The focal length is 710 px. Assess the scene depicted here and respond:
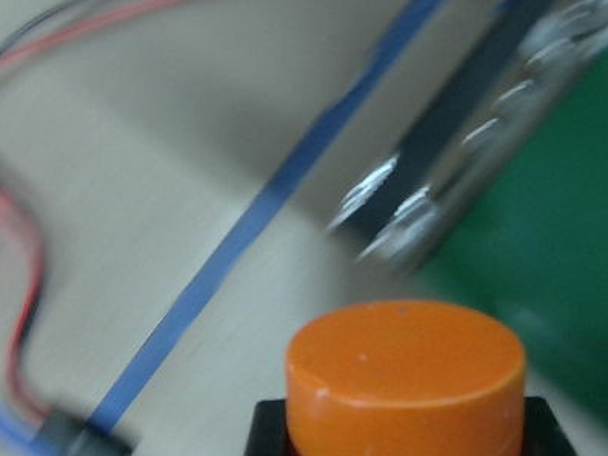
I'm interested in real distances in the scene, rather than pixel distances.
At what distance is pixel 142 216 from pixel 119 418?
0.083 metres

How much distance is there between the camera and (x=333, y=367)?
12.5 centimetres

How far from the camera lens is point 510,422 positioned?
0.394 ft

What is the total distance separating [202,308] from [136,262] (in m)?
0.032

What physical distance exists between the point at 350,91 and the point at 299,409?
16.8cm

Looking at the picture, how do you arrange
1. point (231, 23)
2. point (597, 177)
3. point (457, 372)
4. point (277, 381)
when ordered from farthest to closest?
point (277, 381) → point (231, 23) → point (597, 177) → point (457, 372)

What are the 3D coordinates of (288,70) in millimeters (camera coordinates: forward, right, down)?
(269, -6, -60)

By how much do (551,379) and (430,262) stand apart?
51 millimetres

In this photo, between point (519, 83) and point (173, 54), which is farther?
point (173, 54)

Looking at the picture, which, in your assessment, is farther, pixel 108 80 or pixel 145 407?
pixel 145 407

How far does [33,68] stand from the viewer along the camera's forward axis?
0.902ft

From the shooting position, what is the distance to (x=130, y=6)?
0.269 meters

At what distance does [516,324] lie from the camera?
209 mm

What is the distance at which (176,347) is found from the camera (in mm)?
291

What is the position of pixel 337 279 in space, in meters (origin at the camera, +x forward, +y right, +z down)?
(0.282, 0.013, 0.020)

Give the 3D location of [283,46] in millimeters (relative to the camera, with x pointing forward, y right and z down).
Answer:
(268, -8, -69)

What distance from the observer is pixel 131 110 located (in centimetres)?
27.6

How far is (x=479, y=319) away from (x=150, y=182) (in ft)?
0.566

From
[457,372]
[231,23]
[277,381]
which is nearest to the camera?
[457,372]

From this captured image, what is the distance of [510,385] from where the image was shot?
0.119 metres

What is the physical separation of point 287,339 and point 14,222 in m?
0.116

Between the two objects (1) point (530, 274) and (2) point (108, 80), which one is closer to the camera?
(1) point (530, 274)

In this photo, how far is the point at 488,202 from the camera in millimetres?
202
